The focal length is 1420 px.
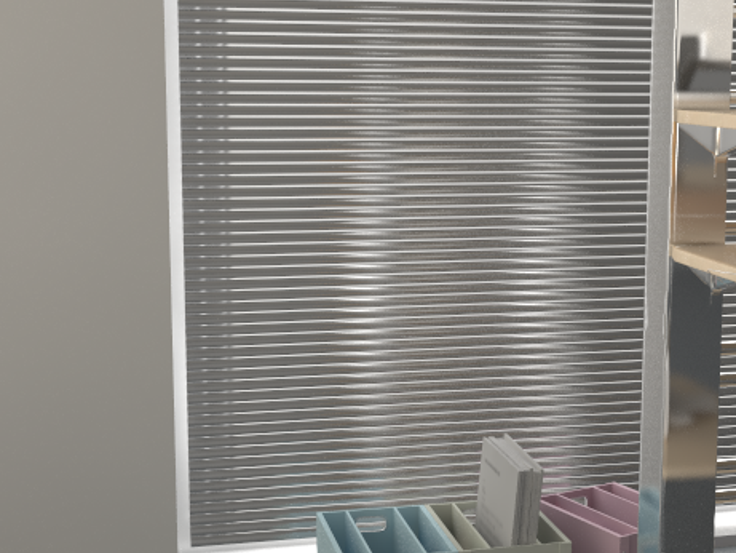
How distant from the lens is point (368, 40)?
8.10 ft

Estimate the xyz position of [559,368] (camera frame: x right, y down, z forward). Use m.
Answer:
(0.36, 0.17, 2.62)

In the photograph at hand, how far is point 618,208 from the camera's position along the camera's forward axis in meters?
2.60

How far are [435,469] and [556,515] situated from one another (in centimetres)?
30

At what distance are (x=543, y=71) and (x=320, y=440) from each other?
0.78 metres

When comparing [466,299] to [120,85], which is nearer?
[120,85]

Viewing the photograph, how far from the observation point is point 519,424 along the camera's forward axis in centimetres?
262

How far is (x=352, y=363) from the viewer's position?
2552 mm

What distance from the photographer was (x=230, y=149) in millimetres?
2450

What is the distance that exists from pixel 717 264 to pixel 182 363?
4.24 ft

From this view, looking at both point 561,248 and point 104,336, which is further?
point 561,248

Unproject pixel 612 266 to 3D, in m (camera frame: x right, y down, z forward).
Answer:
(0.46, -0.02, 2.61)

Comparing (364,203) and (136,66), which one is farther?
(364,203)

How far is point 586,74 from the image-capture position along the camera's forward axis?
2.55m

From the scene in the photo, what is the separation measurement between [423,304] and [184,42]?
24.4 inches

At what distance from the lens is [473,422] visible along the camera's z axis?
2610 millimetres

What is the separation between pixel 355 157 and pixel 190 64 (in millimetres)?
321

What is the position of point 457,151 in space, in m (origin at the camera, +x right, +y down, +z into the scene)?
(0.16, -0.22, 2.53)

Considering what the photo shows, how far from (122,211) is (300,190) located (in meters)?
0.31

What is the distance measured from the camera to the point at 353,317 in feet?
8.31

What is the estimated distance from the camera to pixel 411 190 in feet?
8.27
